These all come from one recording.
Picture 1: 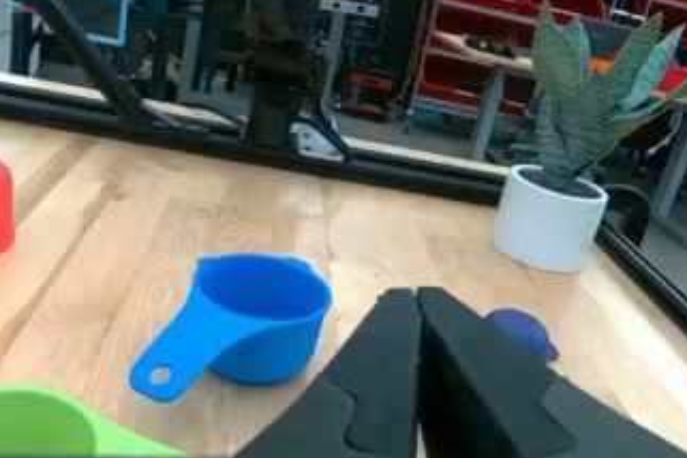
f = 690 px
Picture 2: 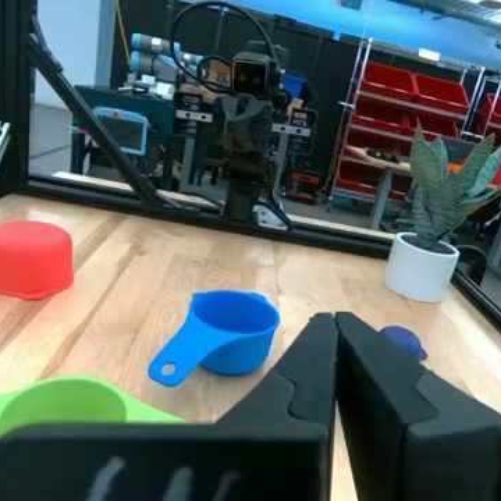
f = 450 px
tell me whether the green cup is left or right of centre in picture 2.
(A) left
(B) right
(A) left
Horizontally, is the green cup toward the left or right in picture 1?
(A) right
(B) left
(B) left
